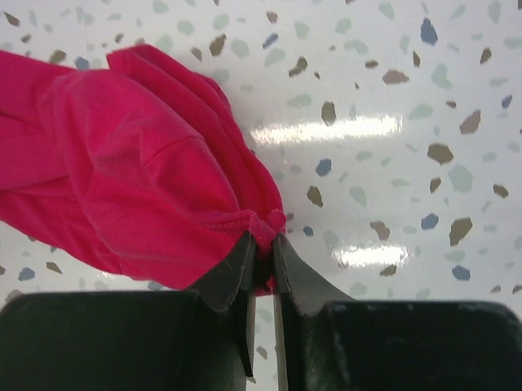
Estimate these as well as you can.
<question>Which way is the pink cloth seen at x=129, y=170 from the fingertips, left or right, and how far? No need to be exact.</question>
<answer>91 mm left</answer>
